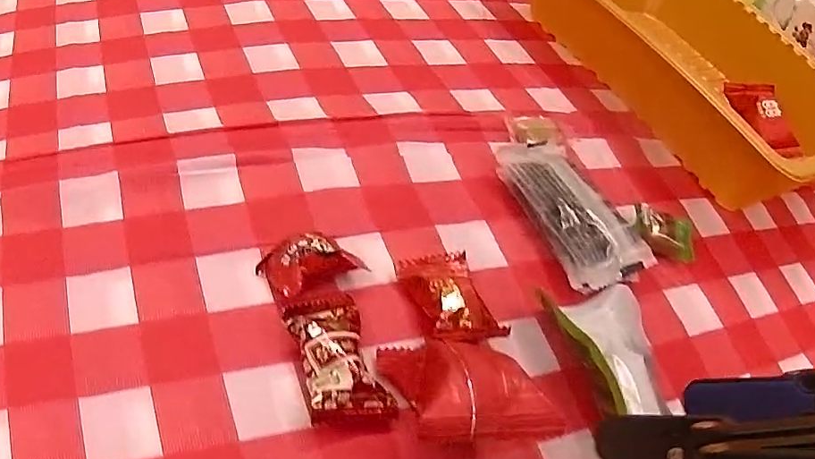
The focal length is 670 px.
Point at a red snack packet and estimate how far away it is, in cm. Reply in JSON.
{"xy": [439, 284], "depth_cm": 26.9}
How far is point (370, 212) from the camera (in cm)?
30.7
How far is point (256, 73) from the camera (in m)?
0.360
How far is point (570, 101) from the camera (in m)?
0.386
